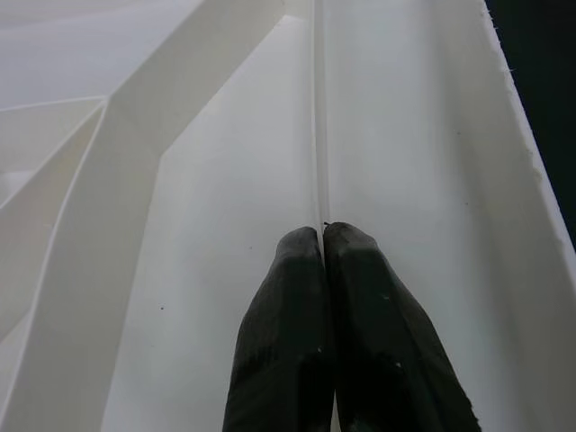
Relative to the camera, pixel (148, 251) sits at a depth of 140 millimeters.
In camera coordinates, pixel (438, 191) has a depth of 123 millimeters.
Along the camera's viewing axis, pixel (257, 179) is 144 millimeters out.
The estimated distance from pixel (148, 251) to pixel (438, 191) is 108 millimeters.
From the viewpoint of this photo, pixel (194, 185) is 150 millimeters away.
